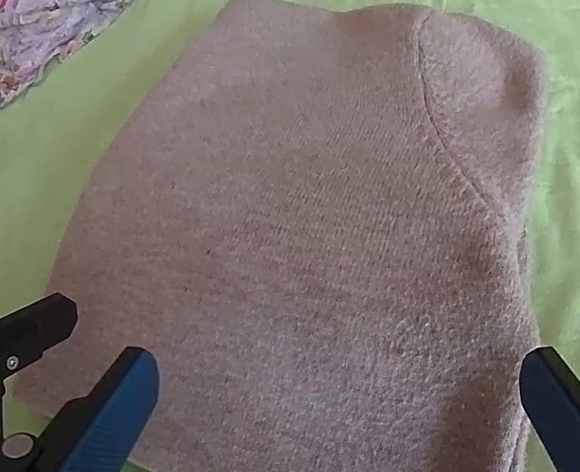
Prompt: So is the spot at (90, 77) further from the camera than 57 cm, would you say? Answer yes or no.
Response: no

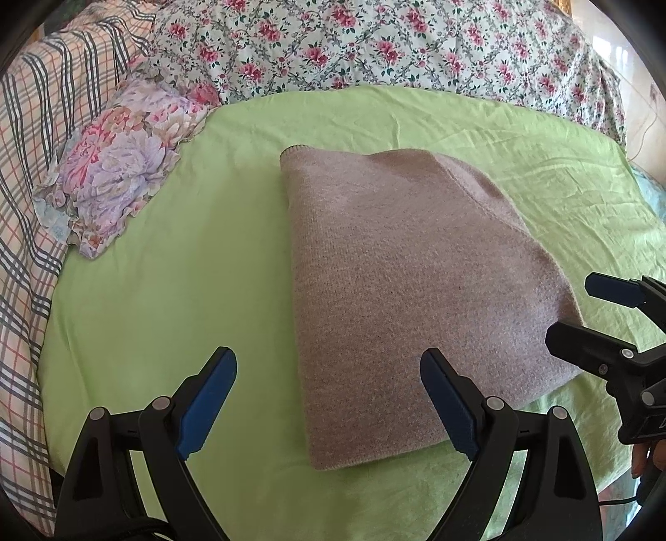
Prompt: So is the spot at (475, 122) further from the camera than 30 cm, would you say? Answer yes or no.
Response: yes

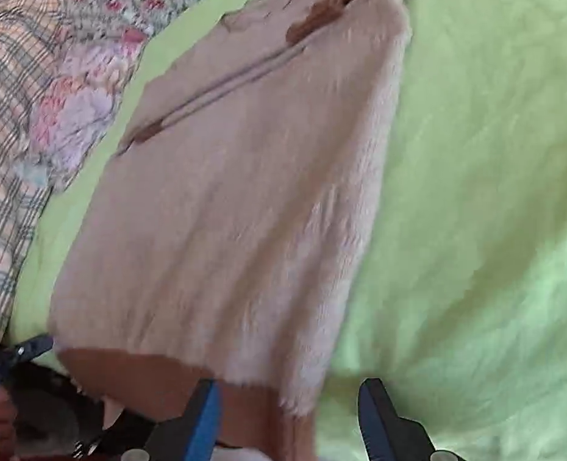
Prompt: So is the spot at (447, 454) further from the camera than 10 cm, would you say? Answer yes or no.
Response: no

